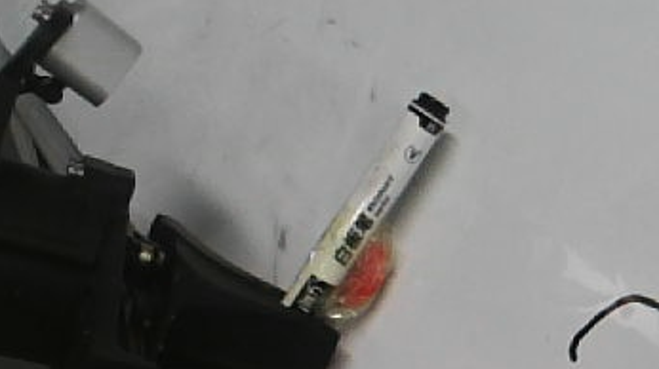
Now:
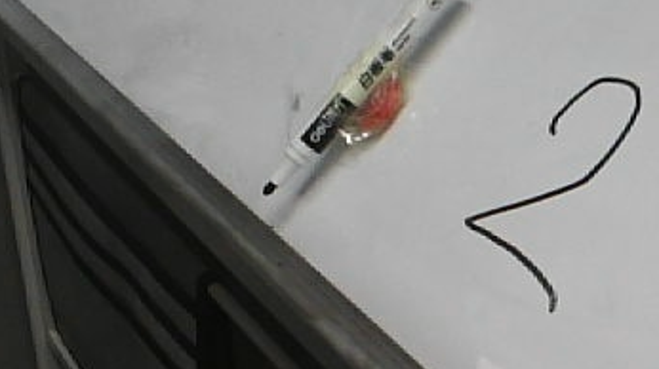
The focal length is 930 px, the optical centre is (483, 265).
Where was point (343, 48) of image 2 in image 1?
[334, 175]
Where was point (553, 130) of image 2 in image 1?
[573, 354]
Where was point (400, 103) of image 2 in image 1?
[388, 272]
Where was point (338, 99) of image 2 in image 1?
[314, 280]
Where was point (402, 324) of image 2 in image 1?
out of view
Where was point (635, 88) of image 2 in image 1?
out of view
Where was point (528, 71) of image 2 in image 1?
[544, 261]
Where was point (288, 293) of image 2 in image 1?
out of view
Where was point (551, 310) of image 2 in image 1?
out of view
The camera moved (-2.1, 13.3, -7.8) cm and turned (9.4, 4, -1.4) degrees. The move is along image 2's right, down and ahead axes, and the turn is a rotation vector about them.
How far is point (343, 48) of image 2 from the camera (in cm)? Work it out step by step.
In image 1: (334, 175)
Lens distortion: small
Corrected for the turn = (334, 175) rotated by (-9.4, -4, 1.4) degrees = (267, 323)
Parallax in y = 323 − 48 = 275 px
Pixels from centre = 323 − 265 = 58 px
Depth = (focal length × move down − pixels from centre × move ahead) ÷ parallax = (930 × 13.3 − 58 × (-7.8)) ÷ 275 = (12369 − (-452.4)) ÷ 275 = 12821.4 ÷ 275 = 46.6 cm
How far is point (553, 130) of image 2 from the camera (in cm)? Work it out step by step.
In image 1: (573, 354)
Lens distortion: small
Corrected for the turn = (573, 354) rotated by (-9.4, -4, 1.4) degrees = (505, 513)
Parallax in y = 513 − 130 = 383 px
Pixels from centre = 513 − 265 = 248 px
Depth = (focal length × move down − pixels from centre × move ahead) ÷ parallax = (930 × 13.3 − 248 × (-7.8)) ÷ 383 = (12369 − (-1934.4)) ÷ 383 = 14303.4 ÷ 383 = 37.3 cm
